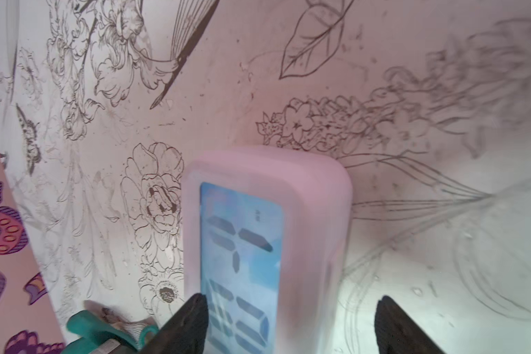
- How far apart sideways are the gripper tips and the alarm, and in what direction?
- 5 mm to the left
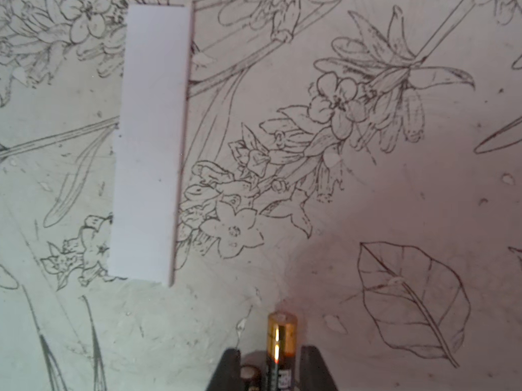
- How far apart sideways are the gripper tips and the battery at pixel column 282, row 323, and in what direction?
- 4 mm to the right
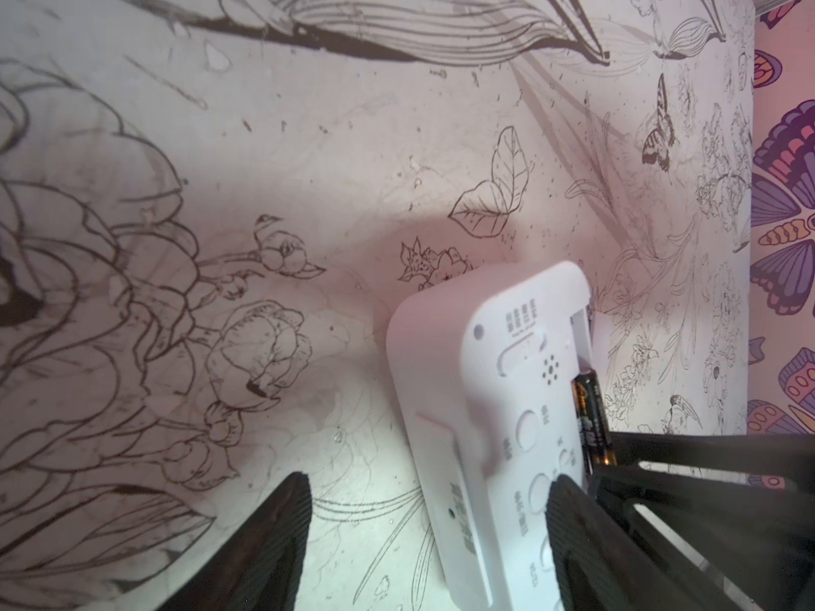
- How far apart sideways are the gripper tips and the battery, and in what direction?
- 64 mm to the right
